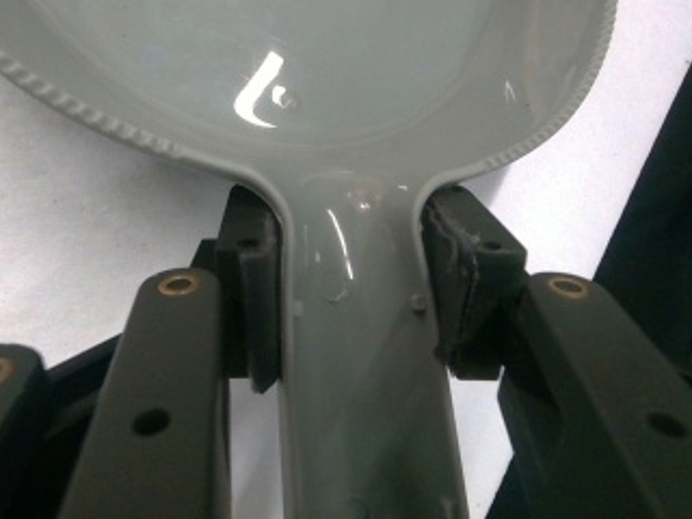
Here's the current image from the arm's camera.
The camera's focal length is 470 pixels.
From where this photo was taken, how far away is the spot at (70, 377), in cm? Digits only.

7

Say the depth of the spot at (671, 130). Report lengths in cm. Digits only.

32

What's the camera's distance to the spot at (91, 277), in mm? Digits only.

108

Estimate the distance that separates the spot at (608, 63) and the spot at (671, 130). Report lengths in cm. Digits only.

18

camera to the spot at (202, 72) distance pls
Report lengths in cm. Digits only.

11

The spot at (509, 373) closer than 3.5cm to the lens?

No.

